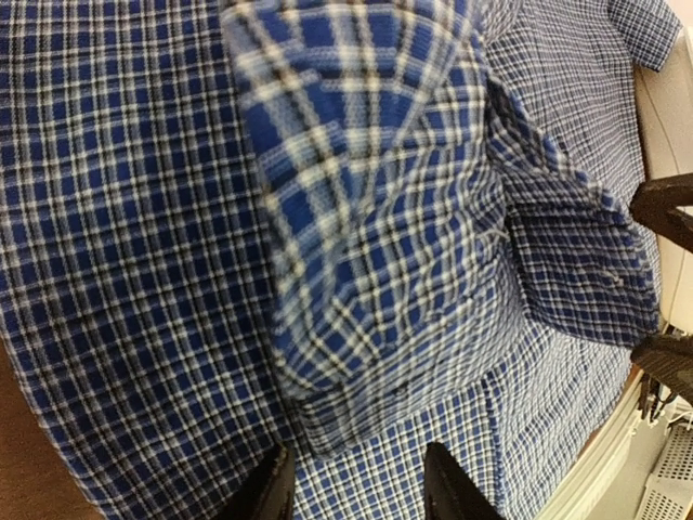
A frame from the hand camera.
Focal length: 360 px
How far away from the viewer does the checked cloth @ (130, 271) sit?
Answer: 7.7 cm
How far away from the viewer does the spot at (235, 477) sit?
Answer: 9.2 cm
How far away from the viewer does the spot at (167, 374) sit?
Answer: 8.2 cm
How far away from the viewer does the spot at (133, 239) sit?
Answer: 7.7 cm
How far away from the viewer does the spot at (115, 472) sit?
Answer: 6.6 cm
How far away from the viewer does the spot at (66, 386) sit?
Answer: 6.1 cm
